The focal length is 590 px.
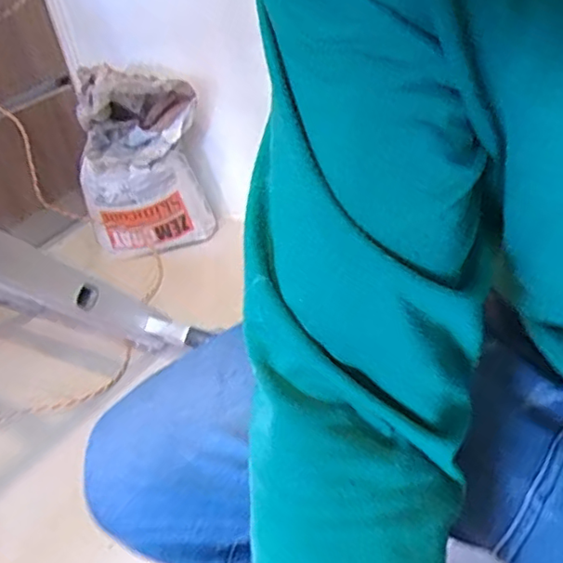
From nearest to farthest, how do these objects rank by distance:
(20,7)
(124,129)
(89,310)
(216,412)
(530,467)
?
(530,467), (216,412), (89,310), (20,7), (124,129)

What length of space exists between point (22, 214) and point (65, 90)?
0.31 m

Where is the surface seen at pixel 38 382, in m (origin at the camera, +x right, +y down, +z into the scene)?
(-0.462, 0.192, 1.118)

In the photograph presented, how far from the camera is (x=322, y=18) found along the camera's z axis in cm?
20.2

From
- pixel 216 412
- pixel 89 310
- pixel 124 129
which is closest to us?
pixel 216 412

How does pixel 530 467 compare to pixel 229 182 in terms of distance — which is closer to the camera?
pixel 530 467

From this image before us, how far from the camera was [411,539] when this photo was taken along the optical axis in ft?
0.81

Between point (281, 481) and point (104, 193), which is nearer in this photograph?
point (281, 481)

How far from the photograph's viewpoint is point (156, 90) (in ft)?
3.76

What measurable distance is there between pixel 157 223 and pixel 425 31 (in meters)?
1.05

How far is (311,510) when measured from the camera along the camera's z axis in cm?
23.7

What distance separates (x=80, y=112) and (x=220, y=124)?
32.2 centimetres

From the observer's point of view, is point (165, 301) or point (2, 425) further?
point (165, 301)

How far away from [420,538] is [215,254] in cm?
107.1

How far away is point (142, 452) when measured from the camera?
0.39 meters

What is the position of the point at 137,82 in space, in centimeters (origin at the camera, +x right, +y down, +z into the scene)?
(-27.0, -37.5, 110.5)

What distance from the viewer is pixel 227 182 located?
134.2cm

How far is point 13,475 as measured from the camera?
2.639ft

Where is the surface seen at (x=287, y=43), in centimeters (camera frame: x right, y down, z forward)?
(0.2, -8.9, 21.8)

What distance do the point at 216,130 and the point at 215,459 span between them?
1.03 meters

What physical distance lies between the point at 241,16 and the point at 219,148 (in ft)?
0.99

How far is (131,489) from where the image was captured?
0.39 meters

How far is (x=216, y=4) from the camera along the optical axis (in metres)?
1.26
